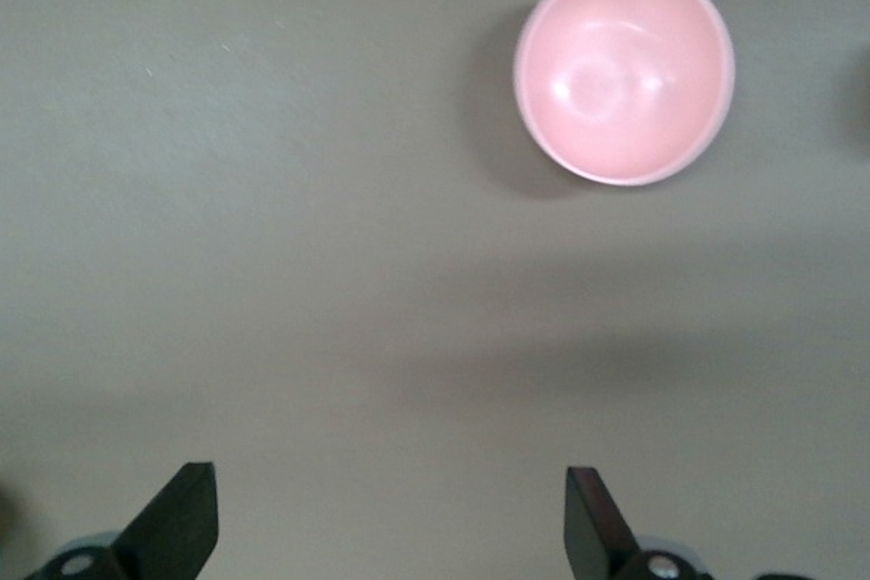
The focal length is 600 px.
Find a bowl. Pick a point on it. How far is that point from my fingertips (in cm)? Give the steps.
Where the fingertips would meet: pixel (397, 479), depth ≈ 16.4 cm
Bowl: pixel (625, 65), depth ≈ 41.0 cm
Ahead = object depth - fingertip depth = 41.0 - 16.4 = 24.6 cm
Right of the fingertips ≈ 14.2 cm
Down from the fingertips ≈ -19.7 cm
Distance = √(ahead² + right² + down²) = √(24.6² + 14.2² + (-19.7)²) = 34.6 cm
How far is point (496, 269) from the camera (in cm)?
44.1
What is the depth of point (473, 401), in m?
0.455
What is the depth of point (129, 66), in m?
0.418
